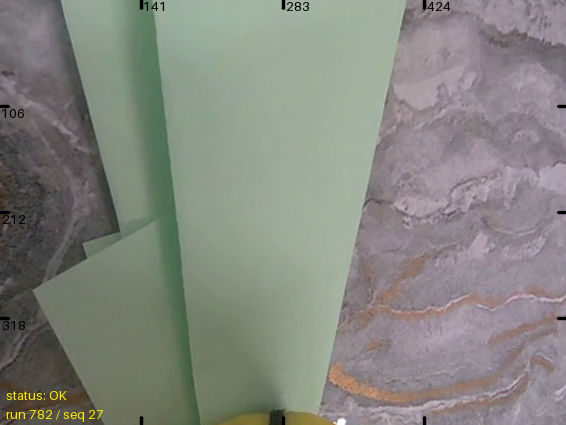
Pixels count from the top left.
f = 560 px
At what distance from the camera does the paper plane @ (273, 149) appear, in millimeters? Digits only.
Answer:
84
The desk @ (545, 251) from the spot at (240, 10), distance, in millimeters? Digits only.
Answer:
87
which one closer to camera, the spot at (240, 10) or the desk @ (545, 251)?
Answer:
spot at (240, 10)
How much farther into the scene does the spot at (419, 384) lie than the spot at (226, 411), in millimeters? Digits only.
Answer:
25
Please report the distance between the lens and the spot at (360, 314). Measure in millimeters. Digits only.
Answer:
102
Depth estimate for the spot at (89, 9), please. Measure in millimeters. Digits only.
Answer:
77
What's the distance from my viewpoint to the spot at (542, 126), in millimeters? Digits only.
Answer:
124
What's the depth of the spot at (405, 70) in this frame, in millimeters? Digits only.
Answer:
106
